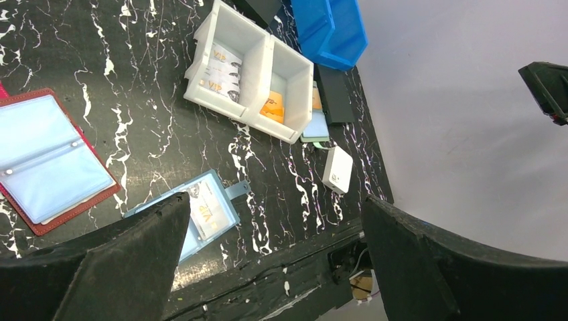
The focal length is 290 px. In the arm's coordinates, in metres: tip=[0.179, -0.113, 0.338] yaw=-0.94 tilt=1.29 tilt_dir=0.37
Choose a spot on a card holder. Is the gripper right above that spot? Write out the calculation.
Card holder: pixel (42, 180)
Going straight down, the gripper lands at: (114, 232)
Offset right in the picture ~ -0.090 m
Offset up in the picture ~ 0.055 m
Picture right, in the arm's axes = (cos(yaw), sin(yaw)) = (cos(-0.94), sin(-0.94)) = (0.590, -0.808)
Picture up, in the arm's axes = (-sin(yaw), cos(yaw)) = (0.808, 0.590)
Move = offset right * picture right + offset up * picture up = -0.090 * (0.590, -0.808) + 0.055 * (0.808, 0.590) = (-0.009, 0.105) m
Goal = tip + move = (0.179, -0.113) + (-0.009, 0.105) = (0.170, -0.008) m
Distance to move = sqrt((-0.009)**2 + 0.105**2) = 0.105 m
Lined up (within 0.02 m)? 0.105 >= 0.02, so no
